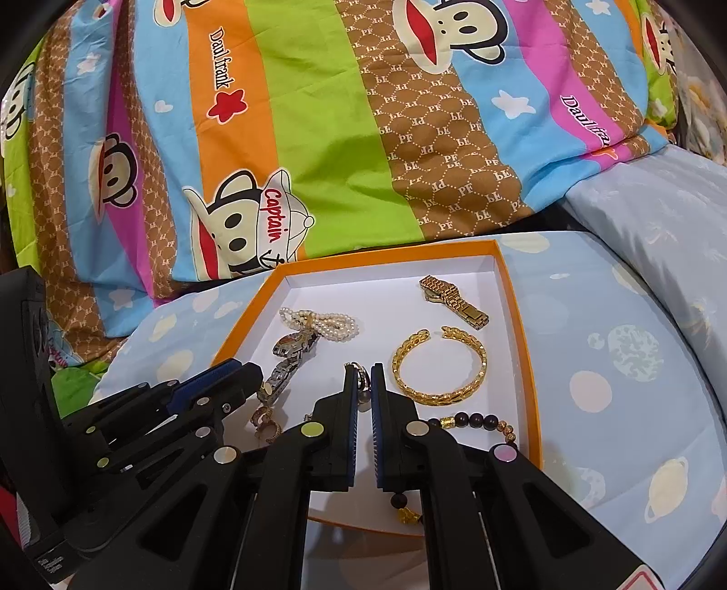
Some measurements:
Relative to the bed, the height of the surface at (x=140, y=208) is 15.0 centimeters.
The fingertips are 3.8 centimeters off the bed.
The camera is 14.7 centimeters above the bed.
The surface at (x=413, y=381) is 0.0 centimeters above the bed.
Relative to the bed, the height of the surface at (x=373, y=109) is 14.1 centimeters.
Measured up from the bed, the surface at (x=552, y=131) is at 8.7 centimeters.
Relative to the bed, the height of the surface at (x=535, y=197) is 2.4 centimeters.
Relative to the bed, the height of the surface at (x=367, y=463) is 0.0 centimeters.
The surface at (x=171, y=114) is 27.5 centimeters above the bed.
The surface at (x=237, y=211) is 6.6 centimeters above the bed.
